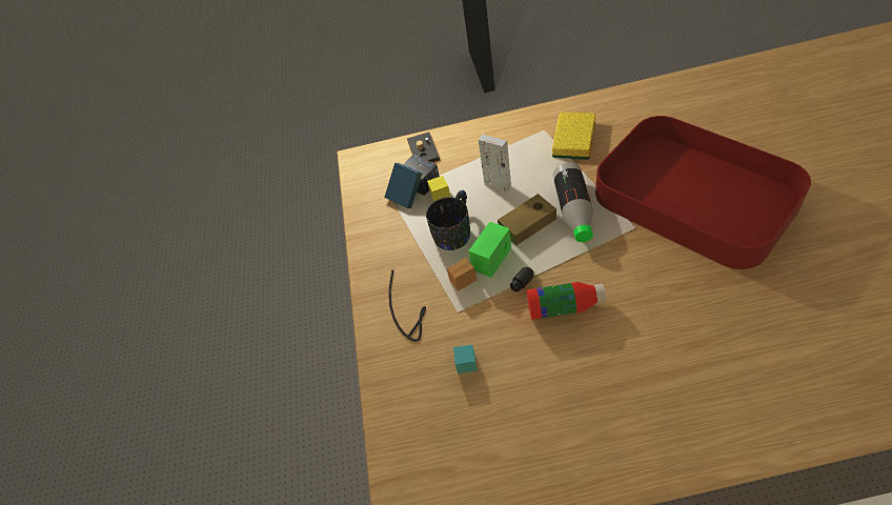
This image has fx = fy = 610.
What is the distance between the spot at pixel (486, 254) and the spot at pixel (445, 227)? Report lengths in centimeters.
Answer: 8.7 centimeters
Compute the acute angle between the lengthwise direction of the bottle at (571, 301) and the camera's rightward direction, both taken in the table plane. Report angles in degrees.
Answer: 5 deg
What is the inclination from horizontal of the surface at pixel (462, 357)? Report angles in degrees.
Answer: 1 deg
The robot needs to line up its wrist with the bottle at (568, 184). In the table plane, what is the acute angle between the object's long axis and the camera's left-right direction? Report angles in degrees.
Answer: 87 deg
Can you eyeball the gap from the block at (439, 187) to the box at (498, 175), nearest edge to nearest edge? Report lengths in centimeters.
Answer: 6.9 centimeters
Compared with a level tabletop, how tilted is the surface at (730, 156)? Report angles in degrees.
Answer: 89 deg
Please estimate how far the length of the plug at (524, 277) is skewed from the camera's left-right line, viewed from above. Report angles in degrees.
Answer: 49 deg
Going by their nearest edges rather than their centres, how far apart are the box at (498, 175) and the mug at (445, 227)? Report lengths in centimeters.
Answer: 6.2 centimeters
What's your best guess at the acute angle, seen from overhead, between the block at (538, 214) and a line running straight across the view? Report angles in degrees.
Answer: 35 deg
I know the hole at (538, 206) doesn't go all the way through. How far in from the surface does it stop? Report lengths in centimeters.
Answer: 1.5 centimeters
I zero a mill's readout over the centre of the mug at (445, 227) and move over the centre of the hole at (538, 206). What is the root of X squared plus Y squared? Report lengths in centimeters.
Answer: 16.0 centimeters
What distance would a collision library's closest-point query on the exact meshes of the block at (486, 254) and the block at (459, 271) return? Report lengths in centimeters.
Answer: 0.6 centimeters
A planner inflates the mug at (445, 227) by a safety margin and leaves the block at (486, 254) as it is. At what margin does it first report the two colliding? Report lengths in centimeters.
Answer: 3.6 centimeters
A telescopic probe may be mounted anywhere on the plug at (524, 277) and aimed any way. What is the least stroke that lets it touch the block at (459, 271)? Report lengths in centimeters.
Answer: 5.9 centimeters
